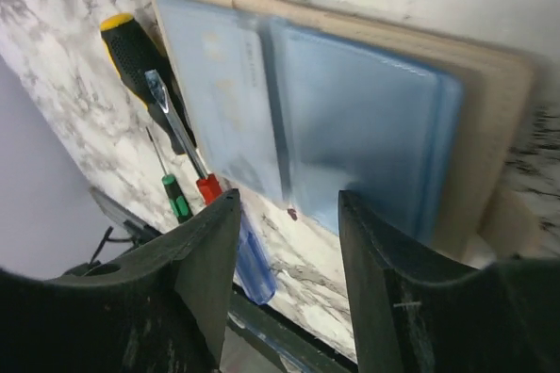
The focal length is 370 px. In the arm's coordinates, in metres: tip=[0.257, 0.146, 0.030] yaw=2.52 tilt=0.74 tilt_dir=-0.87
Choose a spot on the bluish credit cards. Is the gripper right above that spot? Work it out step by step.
Bluish credit cards: pixel (356, 129)
Spot straight below the gripper: (310, 180)
Error right in the image: about 0.021 m
Error up in the image: about 0.037 m
Image right, in the arm's axes = (cos(yaw), sin(yaw)) = (cos(2.52), sin(2.52)) = (-0.813, 0.582)
Image up, in the arm's axes = (-sin(yaw), cos(yaw)) = (-0.582, -0.813)
Move = error right * image right + error up * image up = 0.021 * (-0.813, 0.582) + 0.037 * (-0.582, -0.813) = (-0.039, -0.018) m
Goal = tip + move = (0.257, 0.146) + (-0.039, -0.018) = (0.218, 0.128) m
Distance to move = sqrt((-0.039)^2 + (-0.018)^2) = 0.043 m
Lined up (within 0.02 m)? 0.043 >= 0.02, so no
